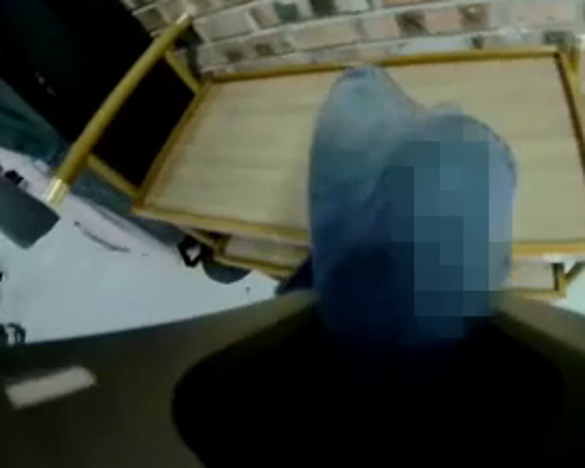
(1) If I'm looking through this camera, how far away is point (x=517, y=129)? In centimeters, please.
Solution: 28.5 cm.
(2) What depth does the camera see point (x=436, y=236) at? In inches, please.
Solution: 2.8 in.
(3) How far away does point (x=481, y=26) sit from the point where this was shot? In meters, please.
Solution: 0.350 m.
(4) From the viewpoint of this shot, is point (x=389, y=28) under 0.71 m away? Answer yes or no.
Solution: Yes.
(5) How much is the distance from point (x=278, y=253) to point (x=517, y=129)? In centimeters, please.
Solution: 48.1 cm.
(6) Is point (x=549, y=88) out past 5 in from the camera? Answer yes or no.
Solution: Yes.
